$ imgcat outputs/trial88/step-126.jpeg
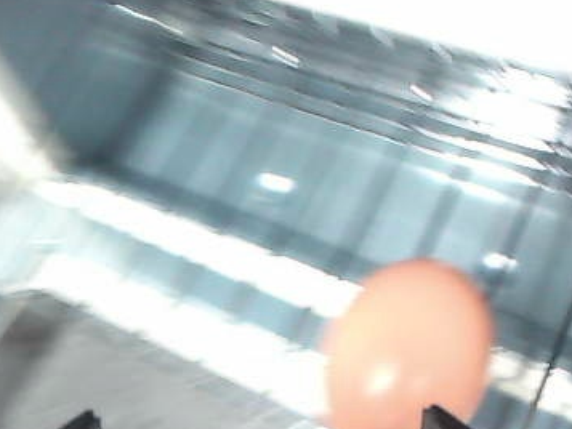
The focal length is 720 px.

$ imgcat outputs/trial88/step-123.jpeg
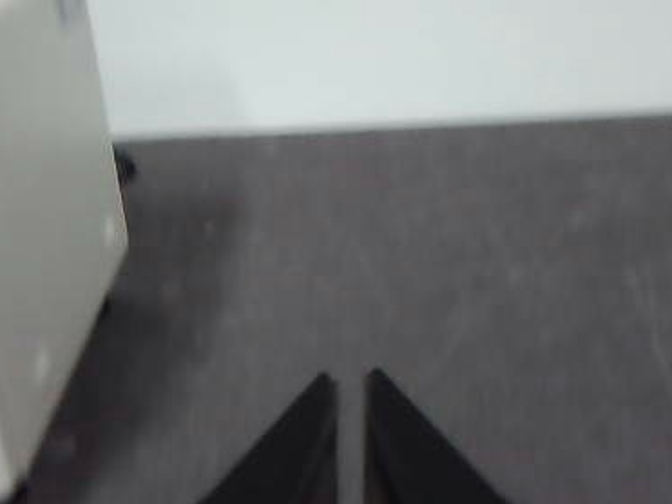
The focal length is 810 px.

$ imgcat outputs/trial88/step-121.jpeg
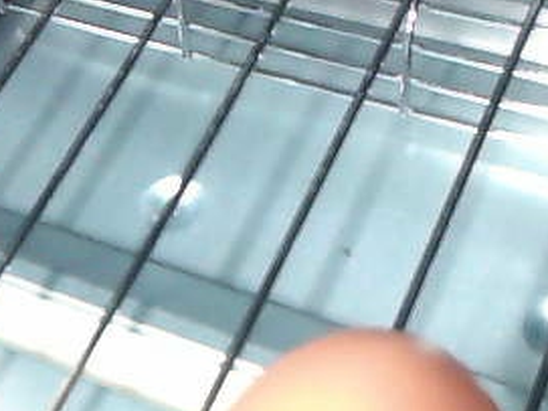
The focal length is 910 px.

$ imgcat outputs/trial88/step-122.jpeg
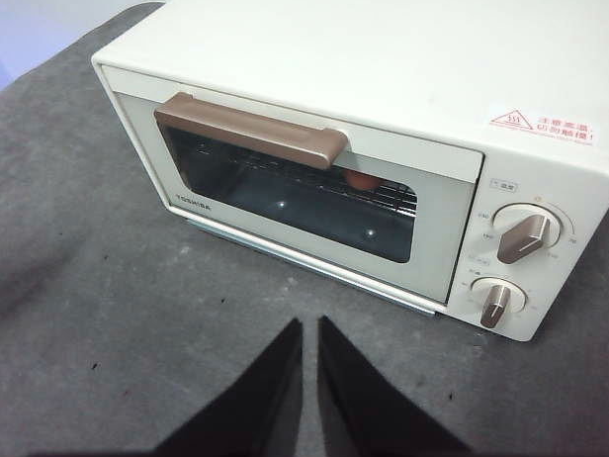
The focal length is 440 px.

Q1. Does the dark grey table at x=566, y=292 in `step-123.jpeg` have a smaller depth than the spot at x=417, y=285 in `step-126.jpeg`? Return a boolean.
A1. false

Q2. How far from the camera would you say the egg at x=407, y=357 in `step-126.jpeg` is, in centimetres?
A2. 19.9 centimeters

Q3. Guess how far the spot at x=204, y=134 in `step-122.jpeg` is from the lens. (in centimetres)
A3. 30.1 centimeters

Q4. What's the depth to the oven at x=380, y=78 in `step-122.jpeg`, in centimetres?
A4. 28.1 centimeters

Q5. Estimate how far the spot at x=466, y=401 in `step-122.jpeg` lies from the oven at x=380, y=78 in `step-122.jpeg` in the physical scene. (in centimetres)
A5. 24.8 centimeters

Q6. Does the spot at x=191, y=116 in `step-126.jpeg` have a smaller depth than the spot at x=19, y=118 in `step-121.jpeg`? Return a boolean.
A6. false

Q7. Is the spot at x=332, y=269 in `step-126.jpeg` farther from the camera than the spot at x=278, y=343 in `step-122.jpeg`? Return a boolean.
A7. true

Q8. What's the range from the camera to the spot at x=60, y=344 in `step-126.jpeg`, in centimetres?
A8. 31.7 centimeters

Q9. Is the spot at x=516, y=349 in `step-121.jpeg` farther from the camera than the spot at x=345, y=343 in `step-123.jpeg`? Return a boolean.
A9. false

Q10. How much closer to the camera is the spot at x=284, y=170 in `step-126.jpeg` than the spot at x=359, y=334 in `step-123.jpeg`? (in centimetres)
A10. 12.9 centimeters

